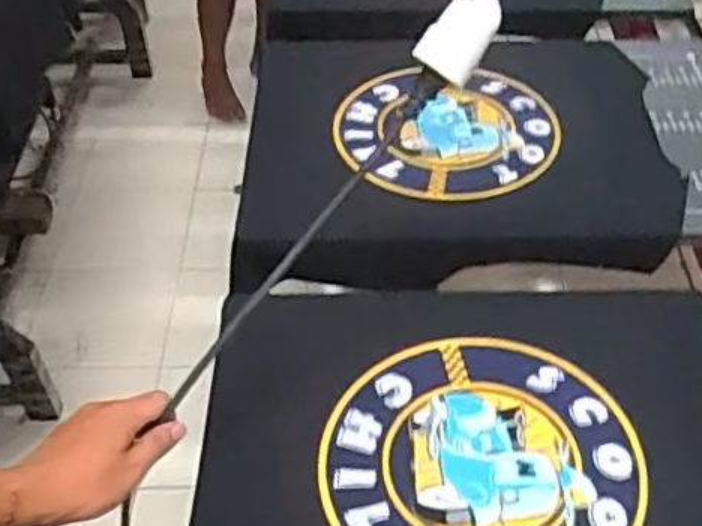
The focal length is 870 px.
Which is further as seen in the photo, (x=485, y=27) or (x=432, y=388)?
(x=432, y=388)

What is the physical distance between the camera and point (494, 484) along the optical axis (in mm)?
683

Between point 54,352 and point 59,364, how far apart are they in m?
0.031

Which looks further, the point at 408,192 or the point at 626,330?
the point at 408,192

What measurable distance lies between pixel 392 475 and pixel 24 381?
1.362 meters

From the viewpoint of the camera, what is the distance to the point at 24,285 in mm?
2356

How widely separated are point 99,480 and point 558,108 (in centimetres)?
72.7

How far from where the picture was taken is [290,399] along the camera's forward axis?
2.455ft

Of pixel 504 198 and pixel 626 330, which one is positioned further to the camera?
pixel 504 198

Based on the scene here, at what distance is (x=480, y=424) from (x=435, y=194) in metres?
0.327

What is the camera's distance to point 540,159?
101.4 centimetres

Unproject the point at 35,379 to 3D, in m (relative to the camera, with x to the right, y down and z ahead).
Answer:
(-0.654, 0.250, 1.842)

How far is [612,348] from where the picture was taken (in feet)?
2.558

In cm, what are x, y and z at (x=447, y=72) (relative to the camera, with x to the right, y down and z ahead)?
(7.2, -13.7, 64.6)

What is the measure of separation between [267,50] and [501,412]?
2.305 ft

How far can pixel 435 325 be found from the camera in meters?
0.812

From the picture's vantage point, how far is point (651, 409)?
29.18 inches

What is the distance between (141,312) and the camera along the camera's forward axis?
229.0 centimetres

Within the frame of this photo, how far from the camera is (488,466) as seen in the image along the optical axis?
2.290 feet

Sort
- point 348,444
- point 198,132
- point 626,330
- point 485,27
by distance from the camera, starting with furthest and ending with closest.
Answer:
point 198,132 > point 626,330 > point 348,444 > point 485,27

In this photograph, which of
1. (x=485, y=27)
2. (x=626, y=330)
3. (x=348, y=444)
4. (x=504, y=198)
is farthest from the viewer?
(x=504, y=198)

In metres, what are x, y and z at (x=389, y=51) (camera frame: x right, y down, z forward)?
(0.057, -0.294, 1.263)

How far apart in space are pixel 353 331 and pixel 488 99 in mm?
438
